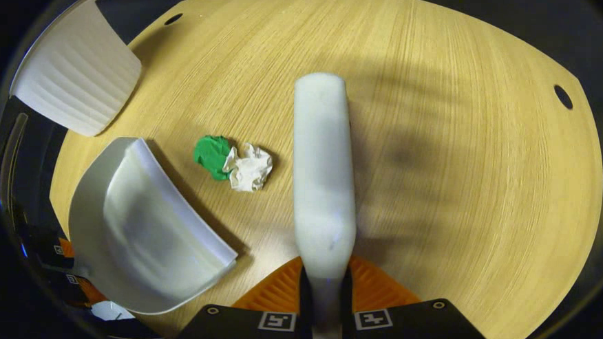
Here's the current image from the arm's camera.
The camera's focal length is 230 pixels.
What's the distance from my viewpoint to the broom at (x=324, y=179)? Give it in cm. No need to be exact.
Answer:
10 cm.
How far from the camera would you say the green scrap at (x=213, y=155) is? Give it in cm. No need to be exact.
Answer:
18 cm.
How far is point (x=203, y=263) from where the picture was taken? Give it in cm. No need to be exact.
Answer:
18 cm.
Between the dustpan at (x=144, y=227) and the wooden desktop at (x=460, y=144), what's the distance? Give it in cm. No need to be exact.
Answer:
35 cm.
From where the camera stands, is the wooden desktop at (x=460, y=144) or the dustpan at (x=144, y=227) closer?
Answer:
The wooden desktop.
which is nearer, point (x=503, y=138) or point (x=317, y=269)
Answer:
Point (x=317, y=269).
